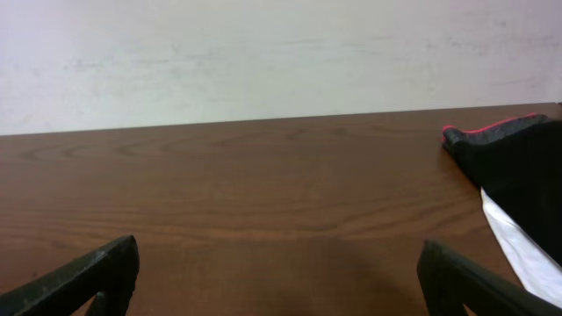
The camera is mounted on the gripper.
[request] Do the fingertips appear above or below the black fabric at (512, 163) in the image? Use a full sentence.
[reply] In the image, the fingertips are below the black fabric at (512, 163).
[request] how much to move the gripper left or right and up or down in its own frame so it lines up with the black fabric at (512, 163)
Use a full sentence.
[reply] The in-plane displacement from the gripper axis to the black fabric at (512, 163) amounts to 31.2 centimeters to the right and 9.4 centimeters down.
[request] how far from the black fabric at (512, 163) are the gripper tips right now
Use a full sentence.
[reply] Distance from the claw tips to the black fabric at (512, 163) is estimated at 42.4 centimeters.
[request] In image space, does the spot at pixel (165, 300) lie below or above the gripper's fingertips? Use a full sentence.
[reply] In the image, the spot at pixel (165, 300) is below the gripper's fingertips.
